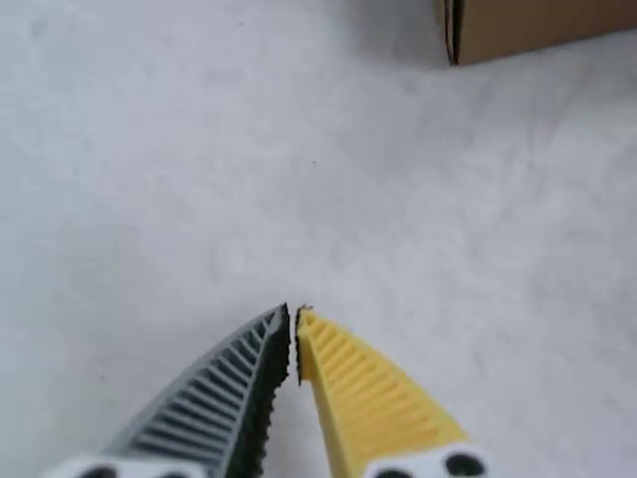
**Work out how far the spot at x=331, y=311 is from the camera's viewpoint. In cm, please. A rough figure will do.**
15 centimeters.

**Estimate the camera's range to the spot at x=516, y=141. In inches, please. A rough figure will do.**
6 inches.

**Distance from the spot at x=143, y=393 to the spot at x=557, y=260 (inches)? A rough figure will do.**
6 inches.

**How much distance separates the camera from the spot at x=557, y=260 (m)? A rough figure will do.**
0.14 meters.

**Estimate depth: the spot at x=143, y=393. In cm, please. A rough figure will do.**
16 centimeters.

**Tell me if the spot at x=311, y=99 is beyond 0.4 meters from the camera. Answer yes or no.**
No.

